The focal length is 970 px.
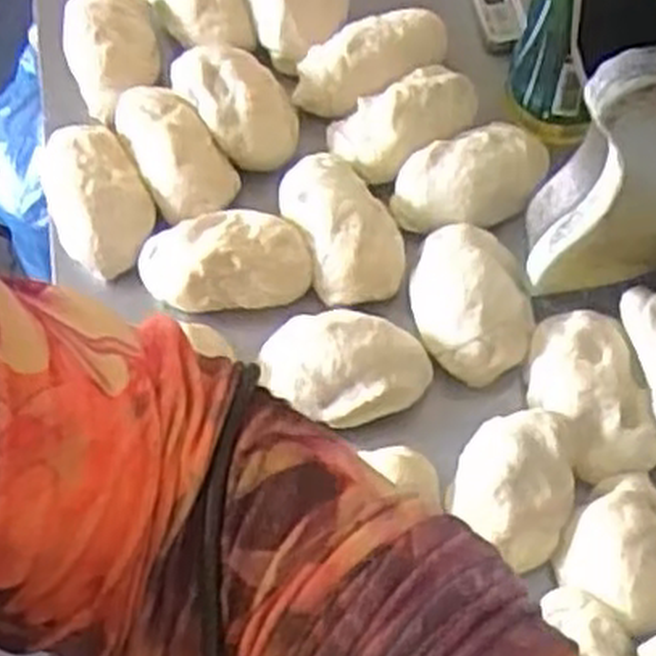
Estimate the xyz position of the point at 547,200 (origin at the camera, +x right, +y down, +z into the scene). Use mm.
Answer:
(117, -66, 539)

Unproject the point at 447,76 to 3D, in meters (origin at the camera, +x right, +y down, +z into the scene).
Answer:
(0.073, -0.152, 0.630)

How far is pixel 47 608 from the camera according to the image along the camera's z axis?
9.13 inches

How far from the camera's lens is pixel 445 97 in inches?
24.49

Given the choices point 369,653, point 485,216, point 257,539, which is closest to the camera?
point 369,653

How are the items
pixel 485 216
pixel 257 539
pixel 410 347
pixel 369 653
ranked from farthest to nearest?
pixel 485 216 → pixel 410 347 → pixel 257 539 → pixel 369 653

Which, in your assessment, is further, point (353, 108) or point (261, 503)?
point (353, 108)

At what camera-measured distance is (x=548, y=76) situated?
0.599 meters

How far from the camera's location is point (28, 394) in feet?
0.718

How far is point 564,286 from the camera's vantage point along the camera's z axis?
558 mm

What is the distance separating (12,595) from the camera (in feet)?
0.734

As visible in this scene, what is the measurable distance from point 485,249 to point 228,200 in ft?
0.511

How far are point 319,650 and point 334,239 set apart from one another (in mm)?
386

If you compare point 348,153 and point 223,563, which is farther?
point 348,153

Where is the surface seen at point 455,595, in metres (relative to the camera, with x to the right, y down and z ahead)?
(0.028, 0.059, 0.210)

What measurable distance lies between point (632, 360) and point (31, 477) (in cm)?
39.0

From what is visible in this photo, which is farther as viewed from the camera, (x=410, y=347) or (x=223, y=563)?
(x=410, y=347)

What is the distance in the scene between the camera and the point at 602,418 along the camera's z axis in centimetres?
51.0

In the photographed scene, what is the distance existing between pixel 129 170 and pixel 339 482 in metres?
0.408

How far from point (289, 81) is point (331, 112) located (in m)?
0.040

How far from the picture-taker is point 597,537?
0.470m

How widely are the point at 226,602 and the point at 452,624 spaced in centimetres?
5.4

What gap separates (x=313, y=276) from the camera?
0.571 m
